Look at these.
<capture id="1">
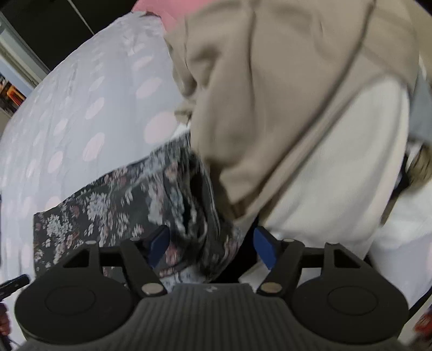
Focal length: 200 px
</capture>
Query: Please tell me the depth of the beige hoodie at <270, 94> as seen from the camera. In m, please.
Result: 0.142 meters.
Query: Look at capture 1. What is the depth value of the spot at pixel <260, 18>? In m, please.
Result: 0.125 meters.
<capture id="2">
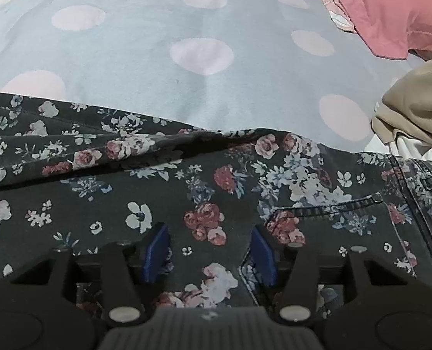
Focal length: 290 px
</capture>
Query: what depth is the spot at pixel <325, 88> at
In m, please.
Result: 0.331 meters.
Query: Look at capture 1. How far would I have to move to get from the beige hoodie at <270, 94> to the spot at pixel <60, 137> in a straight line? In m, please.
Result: 0.603 meters.
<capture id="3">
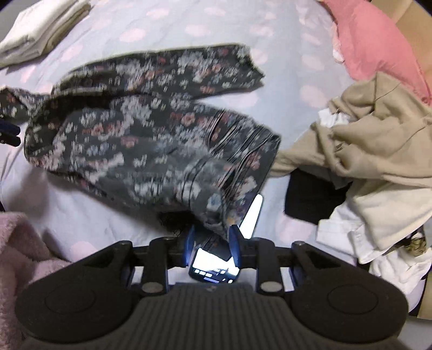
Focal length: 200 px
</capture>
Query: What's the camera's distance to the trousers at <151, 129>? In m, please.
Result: 0.325 meters.
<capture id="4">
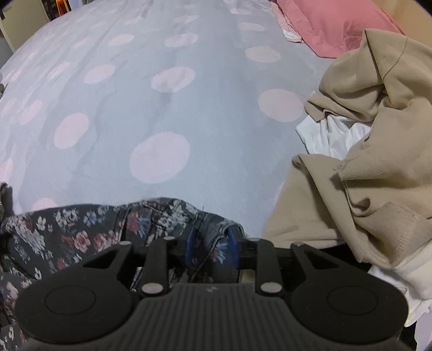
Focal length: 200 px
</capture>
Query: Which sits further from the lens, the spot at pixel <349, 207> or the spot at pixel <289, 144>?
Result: The spot at pixel <289, 144>.
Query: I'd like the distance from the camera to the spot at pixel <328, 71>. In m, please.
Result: 0.236 meters.
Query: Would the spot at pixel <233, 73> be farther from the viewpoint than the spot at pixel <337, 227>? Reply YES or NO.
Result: YES.
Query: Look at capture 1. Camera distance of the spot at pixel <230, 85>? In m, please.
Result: 0.161 meters.
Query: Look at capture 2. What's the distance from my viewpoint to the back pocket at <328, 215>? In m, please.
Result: 0.195 meters.
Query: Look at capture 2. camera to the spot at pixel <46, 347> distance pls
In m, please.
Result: 0.046 meters.
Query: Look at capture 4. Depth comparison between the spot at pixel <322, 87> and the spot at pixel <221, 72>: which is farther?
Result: The spot at pixel <221, 72>.
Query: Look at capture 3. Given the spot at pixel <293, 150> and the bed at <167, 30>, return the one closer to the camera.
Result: The spot at pixel <293, 150>.
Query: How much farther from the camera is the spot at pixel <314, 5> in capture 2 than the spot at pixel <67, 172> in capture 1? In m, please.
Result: 0.087 meters.
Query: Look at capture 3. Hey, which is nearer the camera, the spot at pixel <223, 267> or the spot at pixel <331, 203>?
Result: The spot at pixel <223, 267>.
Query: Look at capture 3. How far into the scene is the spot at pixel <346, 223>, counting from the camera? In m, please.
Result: 0.299 meters.
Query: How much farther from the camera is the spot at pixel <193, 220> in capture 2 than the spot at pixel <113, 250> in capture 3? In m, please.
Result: 0.100 meters.
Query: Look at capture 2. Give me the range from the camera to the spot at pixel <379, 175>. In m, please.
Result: 0.217 meters.
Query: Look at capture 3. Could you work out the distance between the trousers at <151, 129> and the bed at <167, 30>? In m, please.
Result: 0.360 meters.
